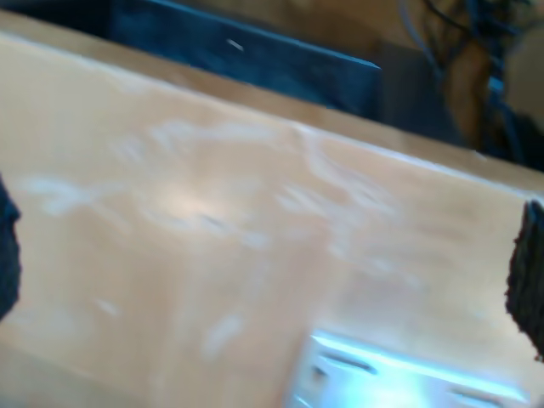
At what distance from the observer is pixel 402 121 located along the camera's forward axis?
1.433ft

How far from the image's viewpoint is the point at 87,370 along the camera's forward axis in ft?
1.077

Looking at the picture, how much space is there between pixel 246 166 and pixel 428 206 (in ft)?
0.300

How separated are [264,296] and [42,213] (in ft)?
0.429

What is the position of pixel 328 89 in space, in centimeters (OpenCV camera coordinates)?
(3.8, -8.5, 39.4)

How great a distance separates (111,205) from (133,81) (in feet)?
0.229

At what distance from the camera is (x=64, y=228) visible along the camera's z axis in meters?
0.290

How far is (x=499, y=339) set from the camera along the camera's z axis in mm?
274

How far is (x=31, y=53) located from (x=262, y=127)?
0.117m

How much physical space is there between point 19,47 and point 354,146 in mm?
168

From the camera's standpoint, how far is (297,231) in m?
0.269

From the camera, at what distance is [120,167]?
0.885 ft

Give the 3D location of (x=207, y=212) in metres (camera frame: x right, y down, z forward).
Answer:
(-0.037, 0.006, 0.273)

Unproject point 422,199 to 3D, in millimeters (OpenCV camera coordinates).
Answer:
(69, -1, 250)

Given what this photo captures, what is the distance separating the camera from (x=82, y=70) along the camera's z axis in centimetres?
25.2

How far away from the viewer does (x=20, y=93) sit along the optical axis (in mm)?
262

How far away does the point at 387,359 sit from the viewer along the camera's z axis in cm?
29.2

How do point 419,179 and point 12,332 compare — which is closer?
point 419,179
